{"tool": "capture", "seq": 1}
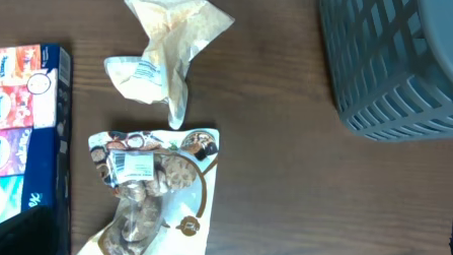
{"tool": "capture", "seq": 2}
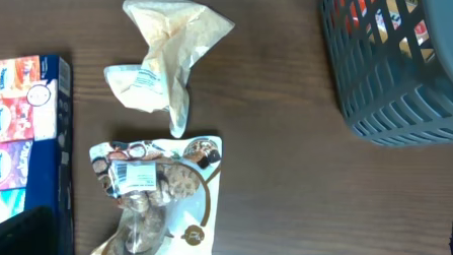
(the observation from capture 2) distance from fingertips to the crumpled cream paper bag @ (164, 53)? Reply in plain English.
Measured from the fingertips, the crumpled cream paper bag @ (164, 53) is 32.5 centimetres away.
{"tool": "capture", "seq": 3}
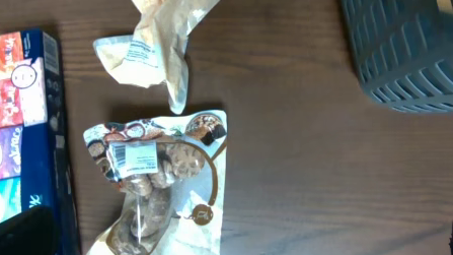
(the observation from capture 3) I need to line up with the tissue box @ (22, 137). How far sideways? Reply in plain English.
Taken left-right from the claw, the tissue box @ (22, 137) is located 19.8 centimetres to the left.
